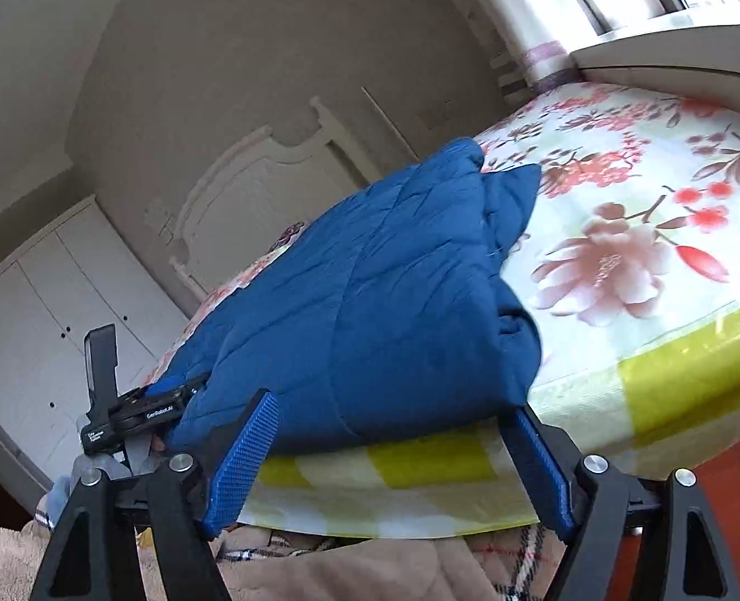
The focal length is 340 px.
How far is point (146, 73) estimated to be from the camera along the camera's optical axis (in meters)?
1.341

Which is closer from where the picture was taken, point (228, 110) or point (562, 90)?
point (562, 90)

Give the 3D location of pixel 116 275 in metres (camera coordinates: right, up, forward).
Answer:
(-1.931, 0.197, 2.073)

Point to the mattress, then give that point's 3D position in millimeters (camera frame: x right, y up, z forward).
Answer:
[661,273], at (121, 12, 104)

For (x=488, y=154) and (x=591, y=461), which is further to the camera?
(x=488, y=154)

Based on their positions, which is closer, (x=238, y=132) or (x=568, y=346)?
(x=568, y=346)

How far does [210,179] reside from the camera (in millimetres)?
1607

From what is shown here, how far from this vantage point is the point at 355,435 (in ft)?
0.453

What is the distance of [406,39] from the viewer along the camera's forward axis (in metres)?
1.029

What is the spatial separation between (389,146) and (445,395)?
138.6 cm

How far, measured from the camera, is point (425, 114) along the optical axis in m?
1.203

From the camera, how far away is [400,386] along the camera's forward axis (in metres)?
0.129

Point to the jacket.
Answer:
[362,307]

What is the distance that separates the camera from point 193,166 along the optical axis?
165.0 cm

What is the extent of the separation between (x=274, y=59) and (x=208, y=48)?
1.394ft

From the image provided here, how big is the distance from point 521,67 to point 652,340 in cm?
64.2

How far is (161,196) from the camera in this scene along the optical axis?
6.072 feet

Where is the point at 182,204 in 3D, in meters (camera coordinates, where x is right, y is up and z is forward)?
(-1.162, 0.593, 1.835)

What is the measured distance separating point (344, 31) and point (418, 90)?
1.320 ft
